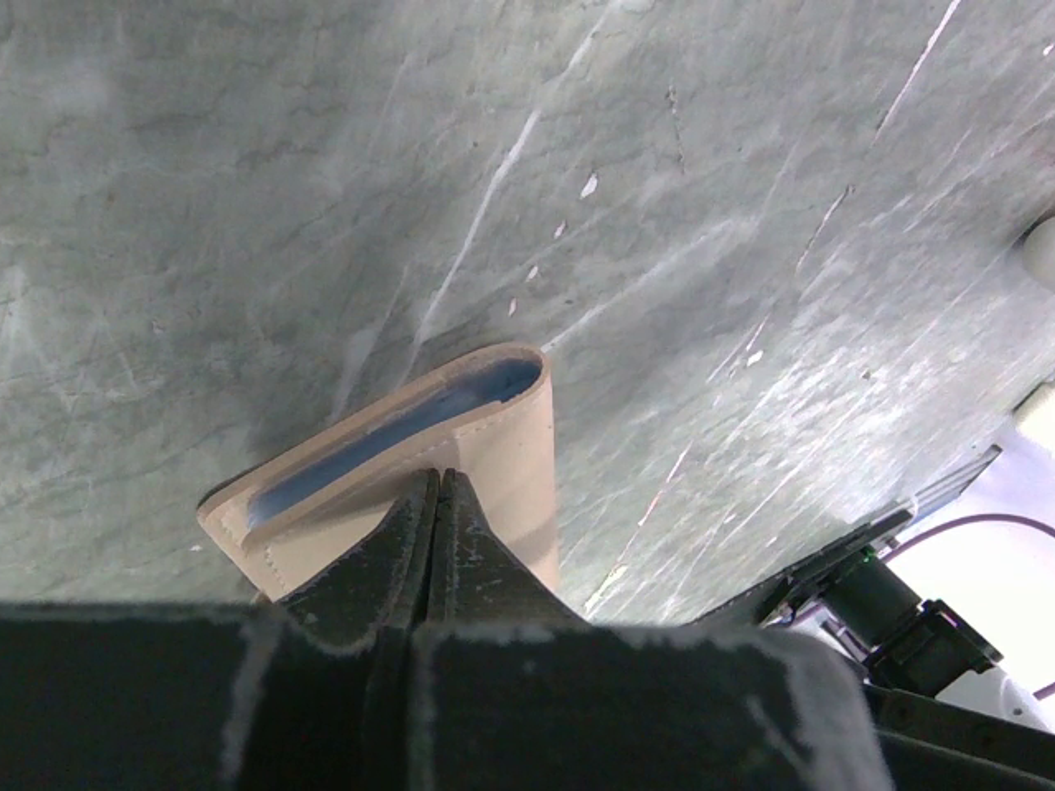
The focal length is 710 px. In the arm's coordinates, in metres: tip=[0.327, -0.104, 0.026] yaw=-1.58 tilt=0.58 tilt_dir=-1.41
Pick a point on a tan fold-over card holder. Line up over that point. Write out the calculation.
Tan fold-over card holder: pixel (465, 419)
Spot straight below the gripper: (396, 422)
Error right in the picture ≈ 0.008 m
Error up in the picture ≈ 0.012 m
Picture right, in the arm's axes = (cos(yaw), sin(yaw)) = (cos(-1.58), sin(-1.58)) = (-0.009, -1.000)
Picture up, in the arm's axes = (-sin(yaw), cos(yaw)) = (1.000, -0.009)
Move = error right × picture right + error up × picture up = 0.008 × (-0.009, -1.000) + 0.012 × (1.000, -0.009) = (0.012, -0.008) m
Target = tip + move = (0.327, -0.104) + (0.012, -0.008) = (0.339, -0.112) m
Distance to move = √(0.012² + (-0.008)²) = 0.014 m
Lined up before the move (within 0.02 m)? 0.014 < 0.02, so yes
